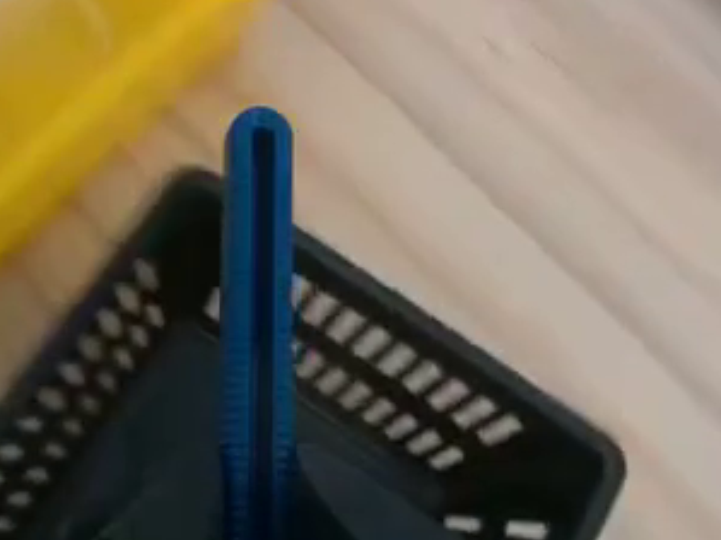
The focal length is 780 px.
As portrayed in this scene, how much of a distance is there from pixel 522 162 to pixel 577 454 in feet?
0.36

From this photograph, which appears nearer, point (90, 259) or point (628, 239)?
point (90, 259)

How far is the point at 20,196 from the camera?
161mm

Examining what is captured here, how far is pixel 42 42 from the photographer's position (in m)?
0.22

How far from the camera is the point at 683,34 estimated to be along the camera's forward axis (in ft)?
0.96

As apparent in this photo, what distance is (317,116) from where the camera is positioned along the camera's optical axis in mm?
243

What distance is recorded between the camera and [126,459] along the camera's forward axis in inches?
7.18

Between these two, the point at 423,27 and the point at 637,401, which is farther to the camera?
the point at 423,27

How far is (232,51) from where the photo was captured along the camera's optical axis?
24.2 cm

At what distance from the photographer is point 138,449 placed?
18.4 cm

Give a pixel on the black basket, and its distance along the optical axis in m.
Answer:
[396, 502], 0.086 m

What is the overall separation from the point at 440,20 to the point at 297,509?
0.21 metres

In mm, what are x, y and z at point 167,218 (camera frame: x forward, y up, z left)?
(158, 11, 39)

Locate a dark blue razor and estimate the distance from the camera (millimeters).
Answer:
[256, 336], 109 millimeters

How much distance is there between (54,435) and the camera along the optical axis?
0.509ft

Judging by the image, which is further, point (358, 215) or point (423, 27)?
point (423, 27)

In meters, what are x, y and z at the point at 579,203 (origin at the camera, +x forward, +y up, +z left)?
(0.259, 0.019, -0.064)

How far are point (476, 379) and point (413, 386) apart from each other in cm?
2.0

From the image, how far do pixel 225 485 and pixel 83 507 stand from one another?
0.322 ft
